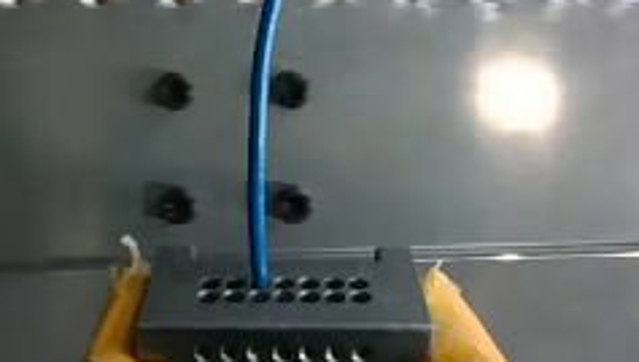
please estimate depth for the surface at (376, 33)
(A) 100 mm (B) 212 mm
B
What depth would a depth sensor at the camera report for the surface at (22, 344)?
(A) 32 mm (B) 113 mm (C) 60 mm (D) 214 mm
D
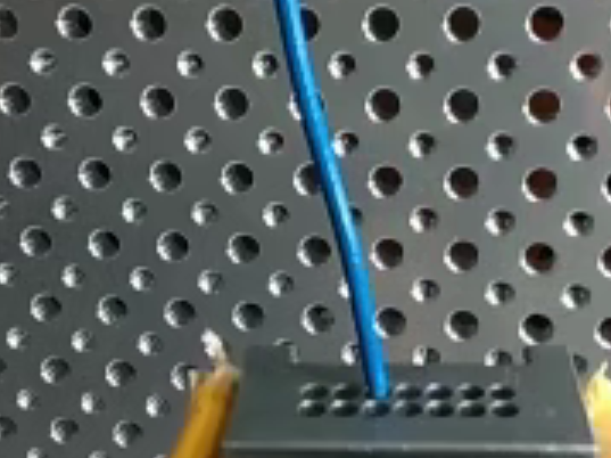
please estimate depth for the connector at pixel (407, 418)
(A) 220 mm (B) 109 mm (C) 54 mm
B
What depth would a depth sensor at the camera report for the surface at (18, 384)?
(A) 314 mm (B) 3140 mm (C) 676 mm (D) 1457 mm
A
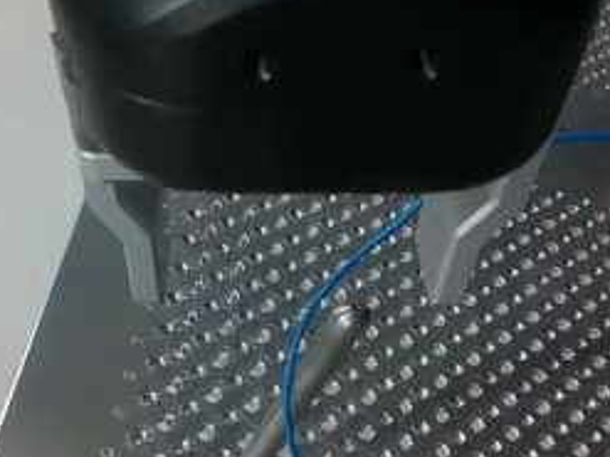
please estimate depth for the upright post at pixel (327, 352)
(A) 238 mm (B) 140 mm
A
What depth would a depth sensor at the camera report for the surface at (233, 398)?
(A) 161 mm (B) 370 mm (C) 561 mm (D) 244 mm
B
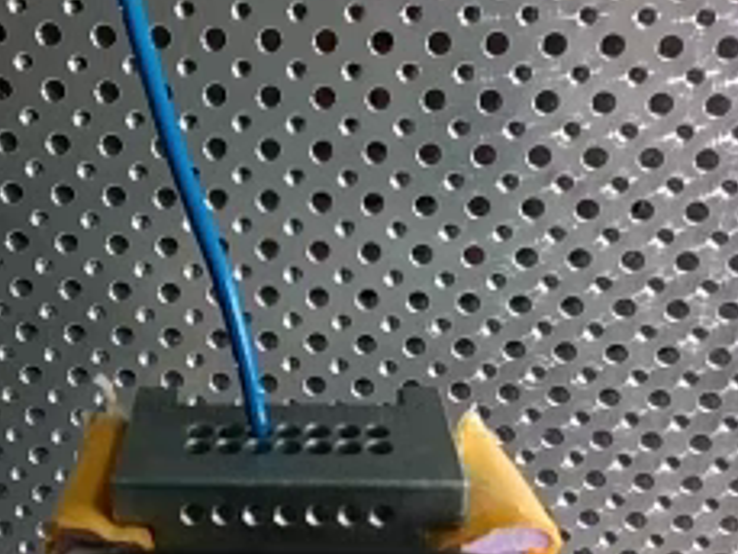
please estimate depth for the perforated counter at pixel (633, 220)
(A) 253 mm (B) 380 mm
B
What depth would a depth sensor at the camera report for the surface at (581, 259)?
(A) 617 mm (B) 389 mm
B
